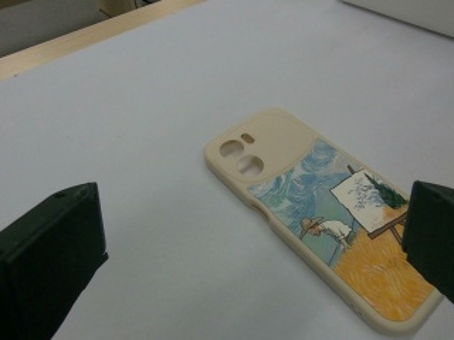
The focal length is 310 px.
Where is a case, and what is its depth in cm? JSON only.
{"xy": [325, 213], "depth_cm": 19.4}
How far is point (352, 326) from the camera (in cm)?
16.2
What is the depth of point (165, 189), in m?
0.222
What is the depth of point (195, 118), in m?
0.271
